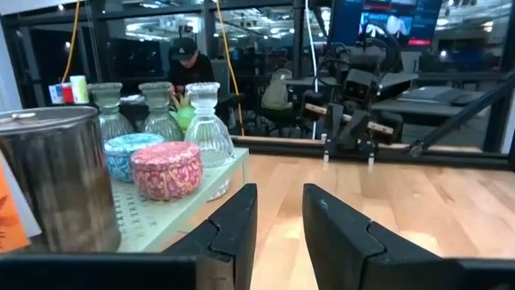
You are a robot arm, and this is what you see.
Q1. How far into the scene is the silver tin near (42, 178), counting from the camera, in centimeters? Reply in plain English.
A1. Its depth is about 14.4 centimetres.

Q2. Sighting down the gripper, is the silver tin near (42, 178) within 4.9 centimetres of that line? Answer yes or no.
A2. No

